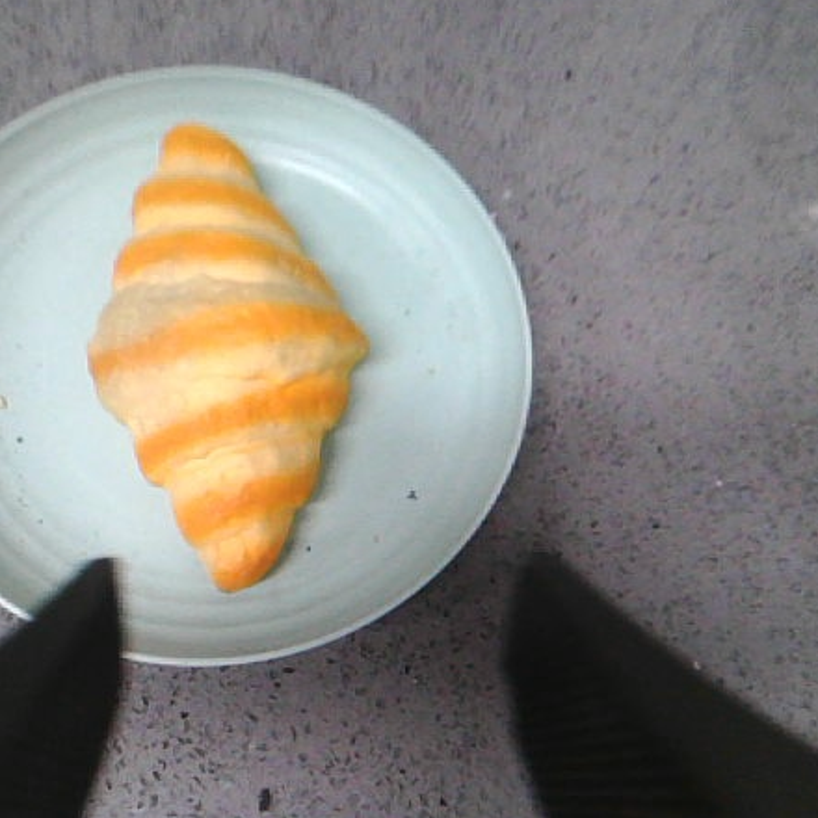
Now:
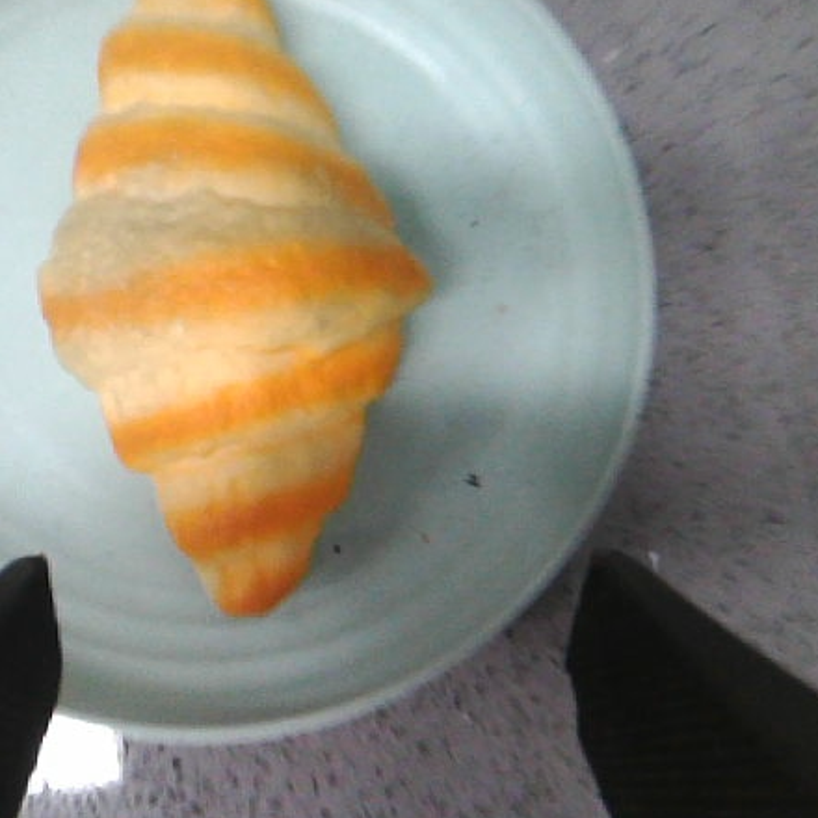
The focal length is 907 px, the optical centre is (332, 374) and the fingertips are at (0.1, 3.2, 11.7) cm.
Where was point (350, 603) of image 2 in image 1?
[317, 585]
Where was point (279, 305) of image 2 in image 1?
[252, 344]
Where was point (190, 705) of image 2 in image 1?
[194, 650]
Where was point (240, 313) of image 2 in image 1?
[225, 350]
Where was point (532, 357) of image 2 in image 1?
[453, 404]
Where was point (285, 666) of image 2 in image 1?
[267, 628]
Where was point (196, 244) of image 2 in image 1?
[194, 307]
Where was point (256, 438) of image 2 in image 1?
[238, 442]
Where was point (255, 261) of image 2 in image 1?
[235, 315]
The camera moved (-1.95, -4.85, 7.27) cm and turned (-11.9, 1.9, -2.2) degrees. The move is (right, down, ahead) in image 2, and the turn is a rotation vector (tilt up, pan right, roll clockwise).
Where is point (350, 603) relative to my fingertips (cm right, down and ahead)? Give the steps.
Match in image 1: (317, 585)
Lens distortion: small
Corrected for the turn = (317, 585) rotated by (11.9, -1.9, 2.2) degrees = (283, 392)
Parallax in y = 392 - 603 = -211 px
Pixels from centre = 392 - 374 = 18 px
Depth = (focal length * move down - pixels from centre * move ahead) / parallax = (907 * (-4.85) - 18 * 7.27) / (-211) = (-4398.95 - 130.86) / (-211) = -4529.81 / (-211) = 21.5 cm
Right of the camera = (x - centre x) * depth / focal length = (350 - 332) * 21.5 / 907 = 0.4 cm
Down from the camera = (y - centre y) * depth / focal length = (603 - 374) * 21.5 / 907 = 5.4 cm
Offset = (right, down, depth) - fingertips = (0.4, 5.4, 21.5) - (0.1, 3.2, 11.7) = (0.3, 2.2, 9.8) cm
If I closed now, would that point be between the fingertips? no
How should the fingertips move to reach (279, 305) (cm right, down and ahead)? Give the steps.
Match in image 1: (252, 344)
Lens distortion: small
Corrected for the turn = (252, 344) rotated by (11.9, -1.9, 2.2) degrees = (224, 147)
Parallax in y = 147 - 305 = -158 px
Pixels from centre = 147 - 374 = -227 px
Depth = (focal length * move down - pixels from centre * move ahead) / parallax = (907 * (-4.85) - (-227) * 7.27) / (-158) = (-4398.95 - (-1650.29)) / (-158) = -2748.66 / (-158) = 17.4 cm
Right of the camera = (x - centre x) * depth / focal length = (279 - 332) * 17.4 / 907 = -1.0 cm
Down from the camera = (y - centre y) * depth / focal length = (305 - 374) * 17.4 / 907 = -1.3 cm
Offset = (right, down, depth) - fingertips = (-1.0, -1.3, 17.4) - (0.1, 3.2, 11.7) = (-1.1, -4.5, 5.7) cm
If I closed now, would that point be between the fingertips? no
